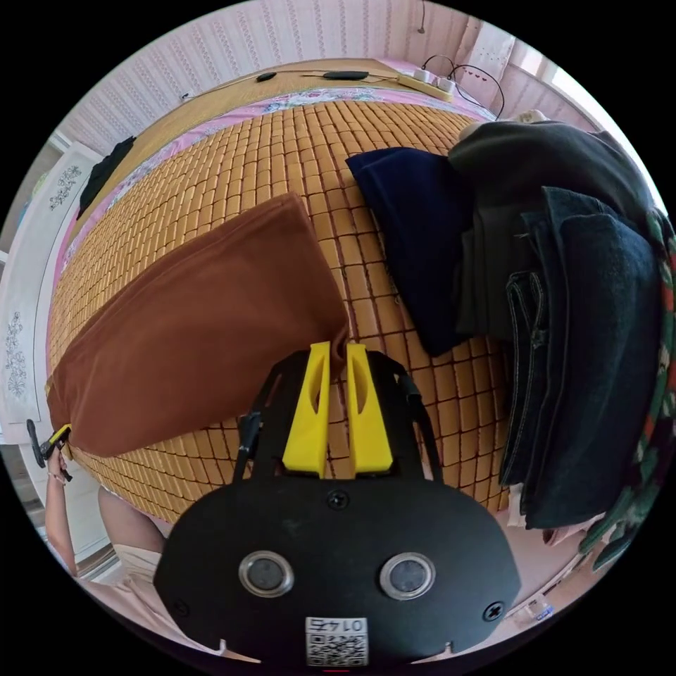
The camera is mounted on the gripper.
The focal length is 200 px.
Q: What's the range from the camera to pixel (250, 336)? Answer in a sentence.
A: Its depth is about 7.7 inches.
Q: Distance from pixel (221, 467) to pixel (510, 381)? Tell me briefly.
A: roughly 15.0 inches
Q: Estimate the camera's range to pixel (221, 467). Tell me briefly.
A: 7.8 inches or so.
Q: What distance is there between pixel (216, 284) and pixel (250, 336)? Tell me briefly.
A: roughly 3.1 inches
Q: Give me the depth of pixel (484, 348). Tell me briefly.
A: Around 7.7 inches.
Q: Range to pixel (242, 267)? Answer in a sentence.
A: Its depth is about 7.9 inches.
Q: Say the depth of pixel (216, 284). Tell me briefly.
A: 7.8 inches or so.
